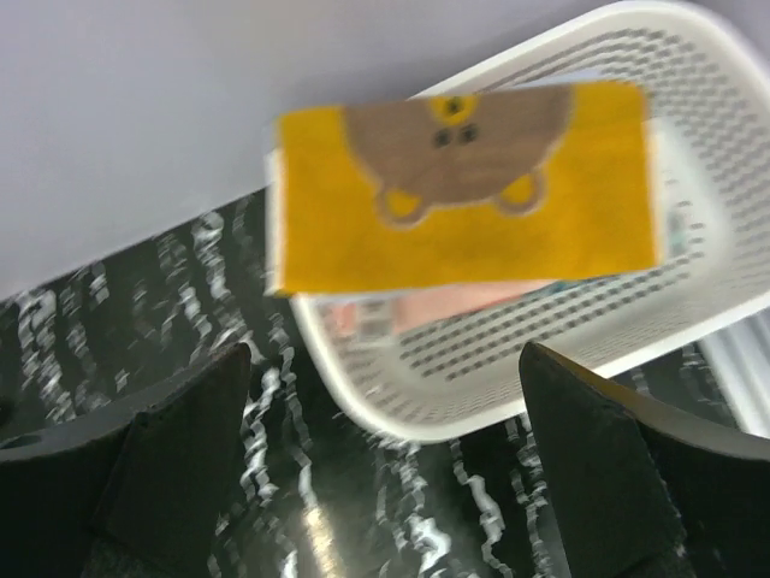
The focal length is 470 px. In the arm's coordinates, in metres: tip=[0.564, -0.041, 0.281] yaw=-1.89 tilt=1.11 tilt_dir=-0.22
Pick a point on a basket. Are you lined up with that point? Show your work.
Basket: at (442, 384)
Going straight down, the gripper lands at: (450, 386)
Error right in the image ~ -0.007 m
Error up in the image ~ 0.002 m
Image right, in the arm's axes = (cos(yaw), sin(yaw)) = (cos(-1.89), sin(-1.89)) = (-0.314, -0.949)
Image up, in the arm's axes = (-sin(yaw), cos(yaw)) = (0.949, -0.314)
Move = error right * image right + error up * image up = -0.007 * (-0.314, -0.949) + 0.002 * (0.949, -0.314) = (0.004, 0.006) m
New position = tip + move = (0.564, -0.041) + (0.004, 0.006) = (0.568, -0.035) m
Distance to move = sqrt(0.004**2 + 0.006**2) = 0.007 m
Lined up (within 0.02 m)? 0.007 < 0.02, so yes
